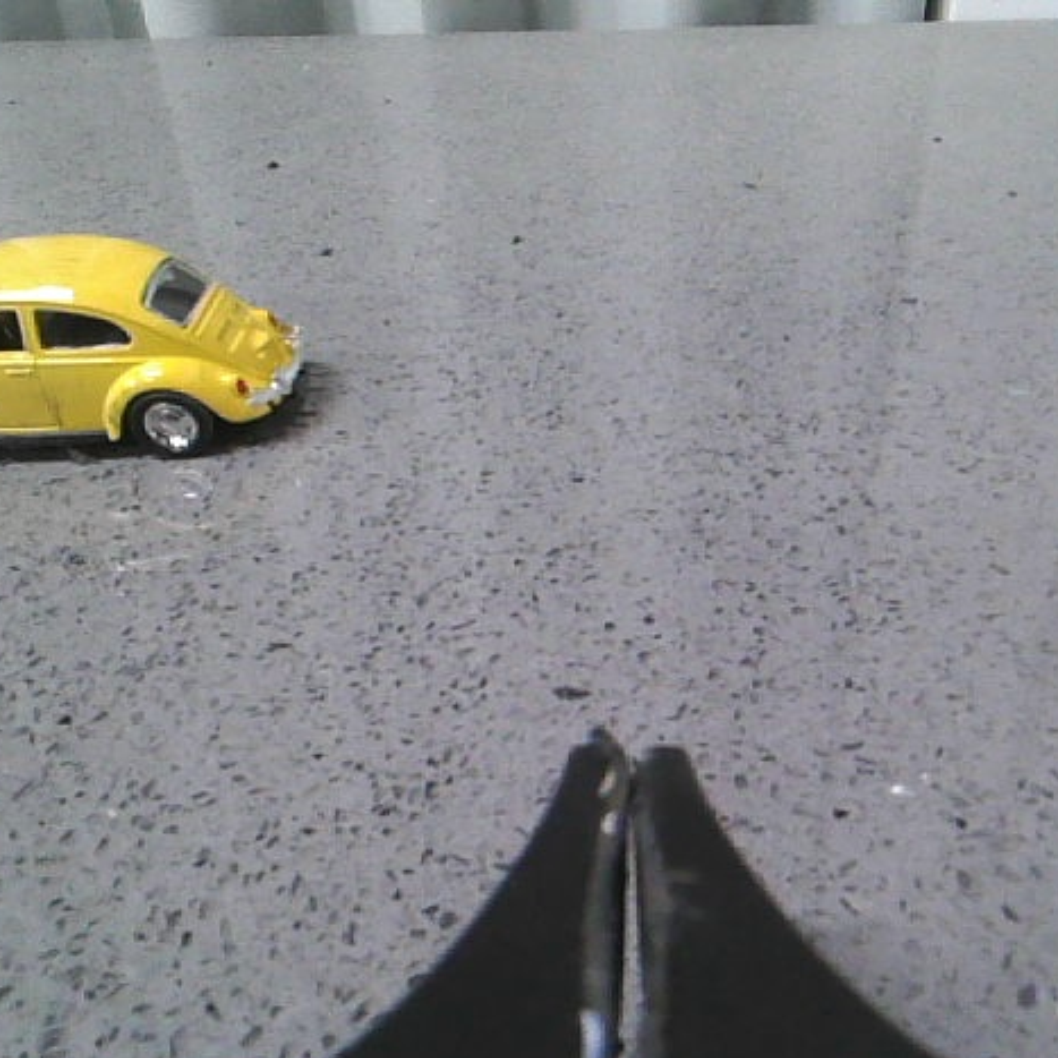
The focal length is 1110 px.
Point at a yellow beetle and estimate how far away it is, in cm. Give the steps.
Position in the image: (62, 334)
Endpoints: (95, 432), (99, 237)
Size in the image = sqrt((99 - 95)^2 + (432 - 237)^2) = 195 px
True size: about 4.5 cm
Distance = focal length * true size / size in the image = 1110 * 4.5 / 195 = 25.6 cm
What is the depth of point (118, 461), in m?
0.255
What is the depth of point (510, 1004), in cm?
7.0
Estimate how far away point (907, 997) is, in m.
0.146
